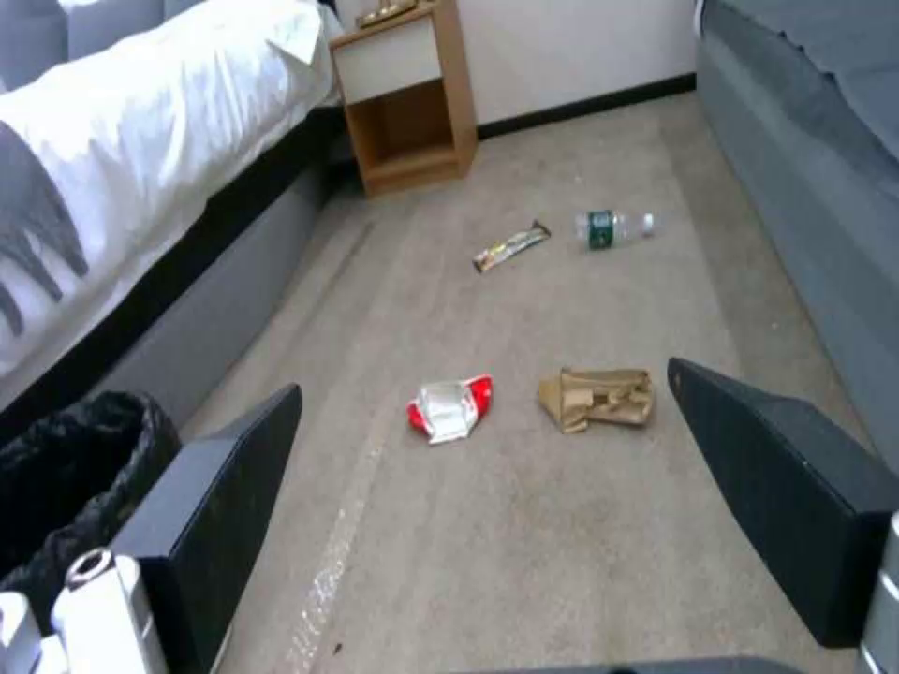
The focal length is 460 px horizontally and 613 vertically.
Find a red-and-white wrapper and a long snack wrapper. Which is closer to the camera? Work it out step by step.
Red-and-white wrapper: at (449, 410), depth ≈ 80.2 cm
Long snack wrapper: at (510, 246), depth ≈ 119.8 cm
Compare the depths: 80.2 < 119.8
Closer: red-and-white wrapper
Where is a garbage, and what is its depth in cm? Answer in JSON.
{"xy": [482, 379], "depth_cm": 83.6}
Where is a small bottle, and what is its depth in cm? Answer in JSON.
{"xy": [611, 228], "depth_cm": 105.6}
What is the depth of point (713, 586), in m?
0.519
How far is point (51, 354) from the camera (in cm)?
74.2
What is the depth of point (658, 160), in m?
1.339
